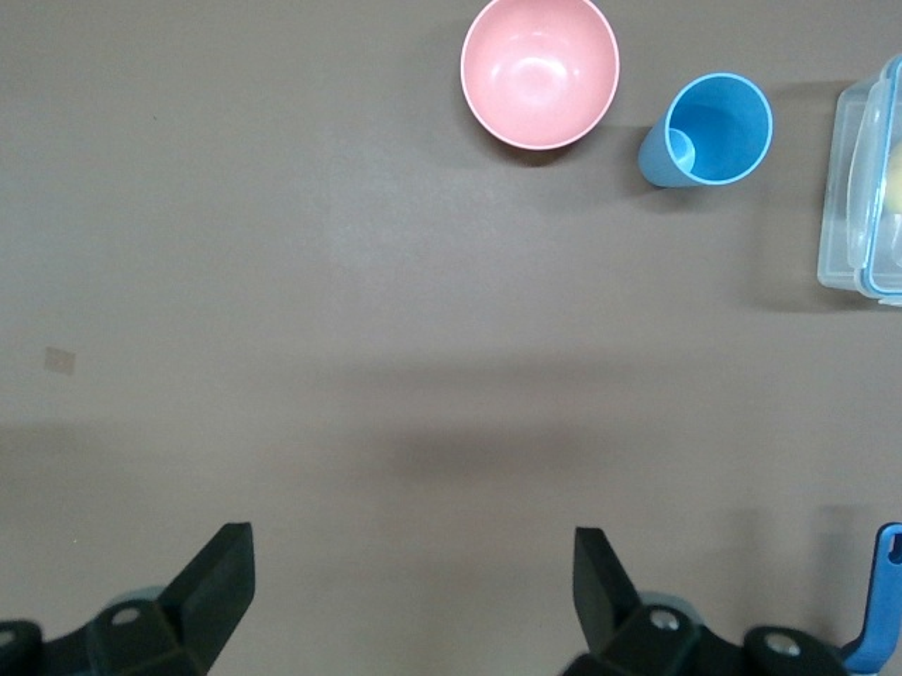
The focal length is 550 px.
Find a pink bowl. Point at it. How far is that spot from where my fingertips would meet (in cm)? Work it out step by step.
Where the fingertips would meet: pixel (418, 538), depth ≈ 16.4 cm
Pink bowl: pixel (539, 72), depth ≈ 49.8 cm
Ahead = object depth - fingertip depth = 49.8 - 16.4 = 33.4 cm
Right of the fingertips ≈ 8.8 cm
Down from the fingertips ≈ -30.6 cm
Distance = sqrt(ahead^2 + right^2 + down^2) = sqrt(33.4^2 + 8.8^2 + (-30.6)^2) = 46.1 cm
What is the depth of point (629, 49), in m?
0.509
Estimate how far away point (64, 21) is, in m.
0.507
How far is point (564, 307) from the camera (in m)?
0.540
